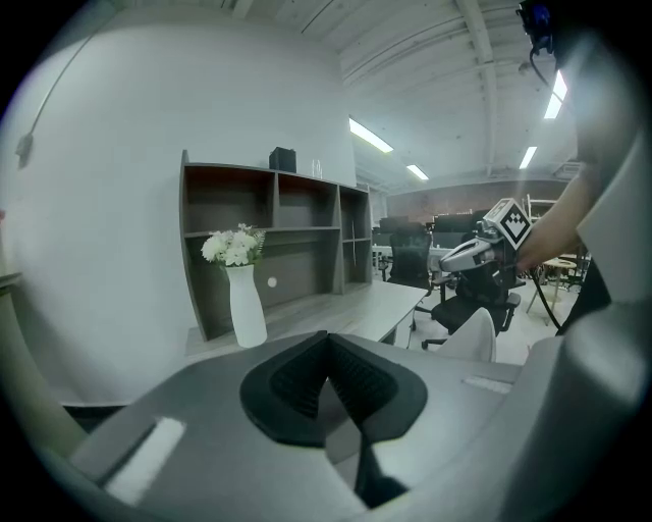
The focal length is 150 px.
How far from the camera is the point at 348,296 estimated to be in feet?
2.51

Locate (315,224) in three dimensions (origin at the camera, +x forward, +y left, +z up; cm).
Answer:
(78.9, 5.2, 18.2)

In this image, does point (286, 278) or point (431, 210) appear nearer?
point (286, 278)

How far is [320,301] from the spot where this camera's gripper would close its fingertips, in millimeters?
632

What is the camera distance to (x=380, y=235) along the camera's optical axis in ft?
10.58

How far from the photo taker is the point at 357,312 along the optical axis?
1.943ft

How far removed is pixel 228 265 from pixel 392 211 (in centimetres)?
609.7

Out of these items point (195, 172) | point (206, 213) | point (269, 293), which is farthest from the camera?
point (269, 293)

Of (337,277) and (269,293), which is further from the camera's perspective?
(337,277)

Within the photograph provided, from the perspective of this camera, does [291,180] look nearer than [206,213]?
No

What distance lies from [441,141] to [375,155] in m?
1.52

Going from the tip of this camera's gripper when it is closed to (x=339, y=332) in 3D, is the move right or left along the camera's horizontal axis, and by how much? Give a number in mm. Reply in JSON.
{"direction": "right", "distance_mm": 39}

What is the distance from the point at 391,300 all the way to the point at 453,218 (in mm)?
2458

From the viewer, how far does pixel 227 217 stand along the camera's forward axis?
0.53 meters

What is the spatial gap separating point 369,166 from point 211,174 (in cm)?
429.4

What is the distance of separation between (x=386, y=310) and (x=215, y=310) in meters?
0.69

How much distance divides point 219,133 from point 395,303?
3.542 ft

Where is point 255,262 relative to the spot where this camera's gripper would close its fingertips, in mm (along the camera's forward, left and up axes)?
(300, 205, 45)

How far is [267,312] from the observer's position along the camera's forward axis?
0.62 metres

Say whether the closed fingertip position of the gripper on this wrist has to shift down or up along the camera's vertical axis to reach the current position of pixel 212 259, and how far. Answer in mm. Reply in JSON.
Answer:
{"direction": "up", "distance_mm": 54}

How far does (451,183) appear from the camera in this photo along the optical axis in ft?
12.67

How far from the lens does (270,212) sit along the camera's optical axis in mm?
567

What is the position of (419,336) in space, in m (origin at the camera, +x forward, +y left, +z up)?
(1.315, -0.951, -0.784)

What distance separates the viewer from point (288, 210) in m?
0.69

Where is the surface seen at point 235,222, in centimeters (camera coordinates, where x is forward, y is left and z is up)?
(55.0, 35.4, 14.6)

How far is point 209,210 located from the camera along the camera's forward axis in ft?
1.59

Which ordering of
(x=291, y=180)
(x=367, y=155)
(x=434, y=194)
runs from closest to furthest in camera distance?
(x=291, y=180) < (x=367, y=155) < (x=434, y=194)
